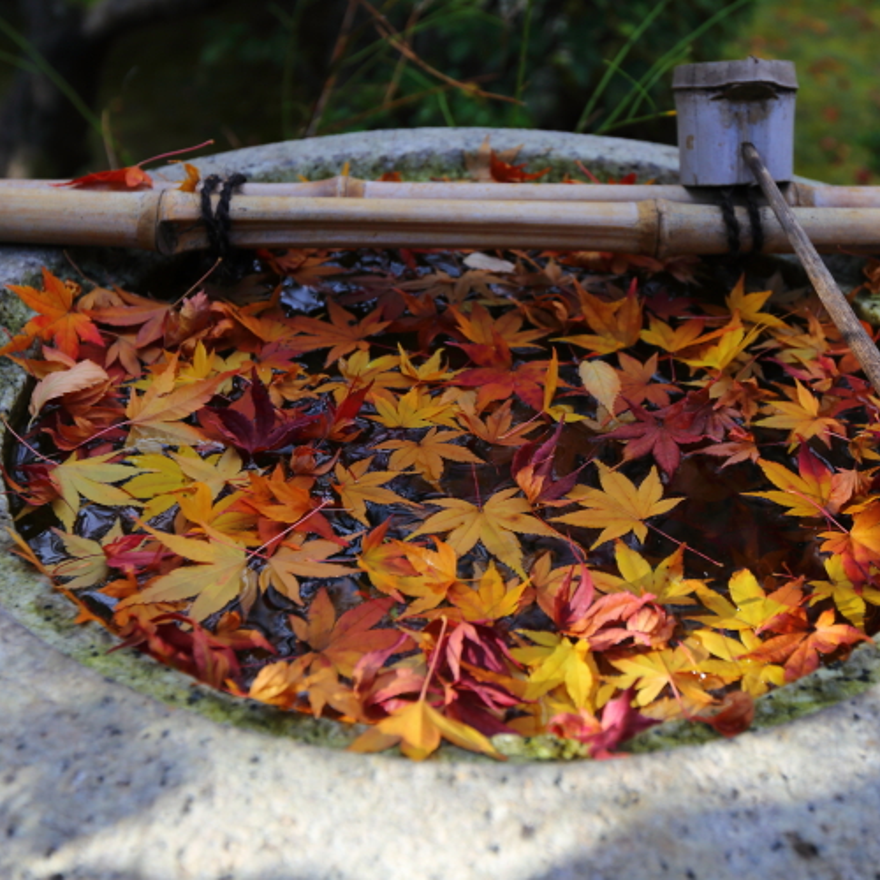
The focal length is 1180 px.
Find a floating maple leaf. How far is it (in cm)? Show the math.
Location: (486, 525)
Opposite edges: (426, 520), (557, 534)
Apparent span = sqrt((557 - 426)**2 + (534 - 520)**2) = 132 px
Real span ~ 5.9 cm
Distance = focal length * real span / apparent span = 1180 * 5.9 / 132 = 52.7 cm
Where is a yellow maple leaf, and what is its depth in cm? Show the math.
Location: (421, 733)
Opposite edges: (354, 740), (490, 741)
Apparent span = sqrt((490 - 354)**2 + (741 - 740)**2) = 136 px
Real span ~ 4.9 cm
Distance = focal length * real span / apparent span = 1180 * 4.9 / 136 = 42.5 cm
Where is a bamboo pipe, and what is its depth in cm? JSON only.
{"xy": [396, 226], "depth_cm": 66.4}
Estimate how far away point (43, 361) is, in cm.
61.8
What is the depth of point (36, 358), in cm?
62.8
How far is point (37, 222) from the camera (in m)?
0.662
